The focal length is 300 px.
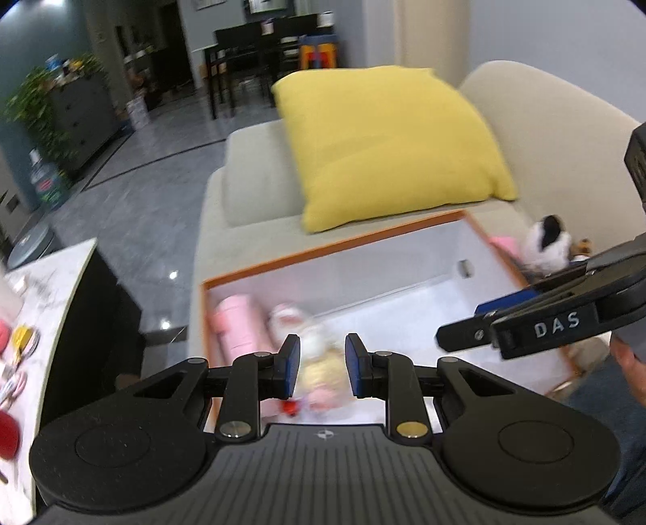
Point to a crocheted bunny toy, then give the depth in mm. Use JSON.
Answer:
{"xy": [319, 363], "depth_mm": 269}

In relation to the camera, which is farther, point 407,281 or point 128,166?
point 128,166

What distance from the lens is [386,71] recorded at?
53.6cm

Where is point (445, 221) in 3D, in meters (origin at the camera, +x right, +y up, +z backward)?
(0.137, 0.054, -0.313)

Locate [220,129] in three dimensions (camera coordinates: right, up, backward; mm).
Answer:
(-807, 1088, -2055)

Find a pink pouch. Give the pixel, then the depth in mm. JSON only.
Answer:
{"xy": [238, 326], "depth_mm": 271}

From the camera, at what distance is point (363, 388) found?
97mm

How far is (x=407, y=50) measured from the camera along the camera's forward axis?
1332 millimetres

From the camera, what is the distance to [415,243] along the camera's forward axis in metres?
0.324

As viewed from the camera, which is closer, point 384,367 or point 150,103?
point 384,367

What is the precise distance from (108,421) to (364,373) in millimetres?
81

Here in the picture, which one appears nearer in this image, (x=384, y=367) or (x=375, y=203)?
(x=384, y=367)

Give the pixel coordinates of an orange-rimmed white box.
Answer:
(331, 246)

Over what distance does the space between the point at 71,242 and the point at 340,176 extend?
1.770 meters

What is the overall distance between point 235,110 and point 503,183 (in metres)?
2.524

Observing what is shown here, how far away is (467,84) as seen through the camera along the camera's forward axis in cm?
60.7

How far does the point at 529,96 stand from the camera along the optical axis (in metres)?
0.440

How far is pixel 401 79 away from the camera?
20.57 inches

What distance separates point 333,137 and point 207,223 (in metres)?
0.312

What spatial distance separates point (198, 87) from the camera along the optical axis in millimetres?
3121

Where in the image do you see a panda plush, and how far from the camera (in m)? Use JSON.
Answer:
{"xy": [545, 242], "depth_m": 0.323}
